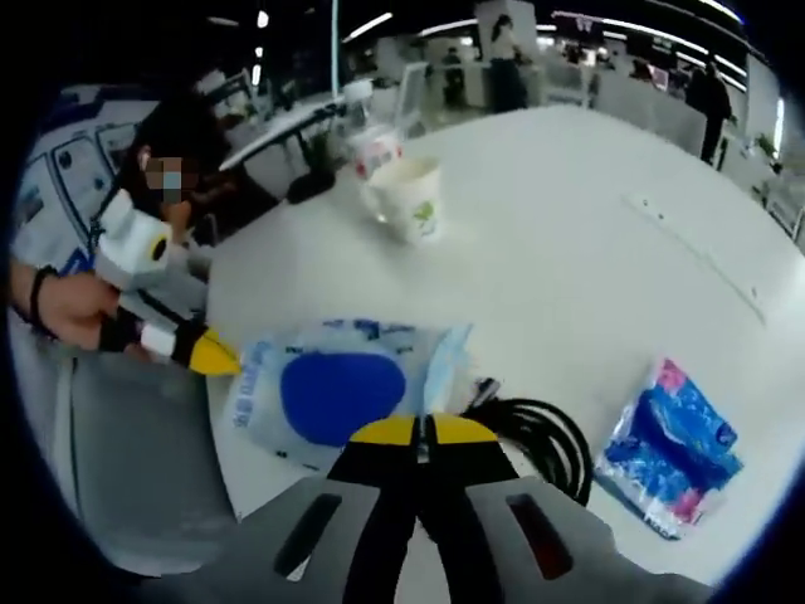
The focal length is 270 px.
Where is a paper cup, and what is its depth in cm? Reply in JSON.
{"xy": [404, 185], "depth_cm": 21.9}
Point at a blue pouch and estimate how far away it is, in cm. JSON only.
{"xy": [315, 383], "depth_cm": 19.0}
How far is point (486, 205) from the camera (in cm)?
30.7
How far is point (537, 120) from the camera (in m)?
0.534
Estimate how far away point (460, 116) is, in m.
2.975
